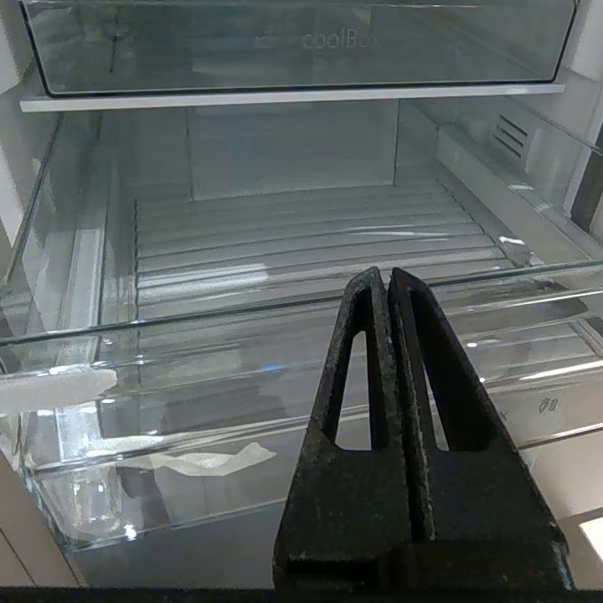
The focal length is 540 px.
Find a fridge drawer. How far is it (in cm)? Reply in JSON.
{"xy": [124, 47], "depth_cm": 37.8}
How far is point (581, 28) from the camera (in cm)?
44.0
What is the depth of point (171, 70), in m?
0.394
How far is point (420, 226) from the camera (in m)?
0.562
